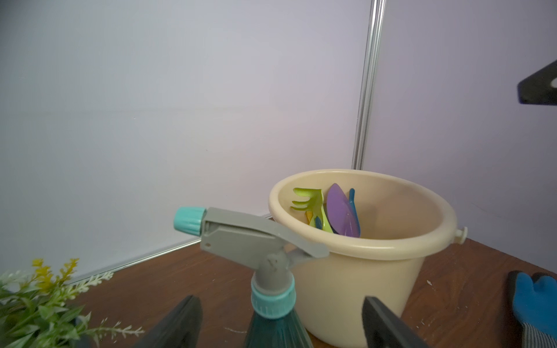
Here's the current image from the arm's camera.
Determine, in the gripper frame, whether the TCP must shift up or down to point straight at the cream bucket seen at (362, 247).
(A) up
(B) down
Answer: (B)
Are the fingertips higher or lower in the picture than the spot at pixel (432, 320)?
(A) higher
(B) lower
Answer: (A)
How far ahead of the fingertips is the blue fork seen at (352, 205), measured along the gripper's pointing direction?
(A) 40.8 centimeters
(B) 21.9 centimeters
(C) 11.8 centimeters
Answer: (B)
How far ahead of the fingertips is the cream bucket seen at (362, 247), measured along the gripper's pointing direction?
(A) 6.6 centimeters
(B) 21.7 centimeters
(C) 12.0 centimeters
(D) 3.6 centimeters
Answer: (A)
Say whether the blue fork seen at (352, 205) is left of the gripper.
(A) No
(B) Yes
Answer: (A)
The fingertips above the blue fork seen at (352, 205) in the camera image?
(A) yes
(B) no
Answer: (B)
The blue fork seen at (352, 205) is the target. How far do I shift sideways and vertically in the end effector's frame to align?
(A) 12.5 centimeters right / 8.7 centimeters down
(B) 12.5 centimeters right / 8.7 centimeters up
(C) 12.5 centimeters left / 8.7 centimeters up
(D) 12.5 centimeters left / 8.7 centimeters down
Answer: (A)
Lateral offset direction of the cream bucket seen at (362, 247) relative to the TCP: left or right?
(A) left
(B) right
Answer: (B)
